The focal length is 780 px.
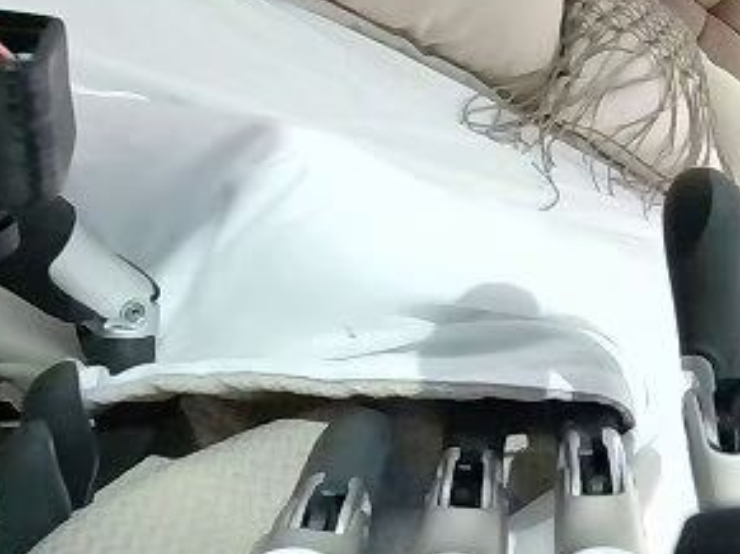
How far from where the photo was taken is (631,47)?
980 mm

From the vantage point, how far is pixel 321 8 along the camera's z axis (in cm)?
80.0

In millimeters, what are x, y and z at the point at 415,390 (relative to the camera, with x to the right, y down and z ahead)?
(8, 19, 130)

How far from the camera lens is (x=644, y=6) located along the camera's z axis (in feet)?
3.44

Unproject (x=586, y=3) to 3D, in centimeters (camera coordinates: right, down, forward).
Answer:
(29.1, -37.0, 99.8)

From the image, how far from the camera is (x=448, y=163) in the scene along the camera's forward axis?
754 mm

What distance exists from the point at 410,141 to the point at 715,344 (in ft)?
2.16

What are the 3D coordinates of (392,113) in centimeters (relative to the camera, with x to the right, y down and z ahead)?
(2.4, -15.9, 75.4)

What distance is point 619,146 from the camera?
984 millimetres

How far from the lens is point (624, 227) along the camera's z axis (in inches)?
35.63

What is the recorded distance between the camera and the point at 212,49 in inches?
25.53

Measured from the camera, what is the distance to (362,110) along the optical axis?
0.72 meters

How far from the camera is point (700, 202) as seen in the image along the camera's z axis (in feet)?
0.31
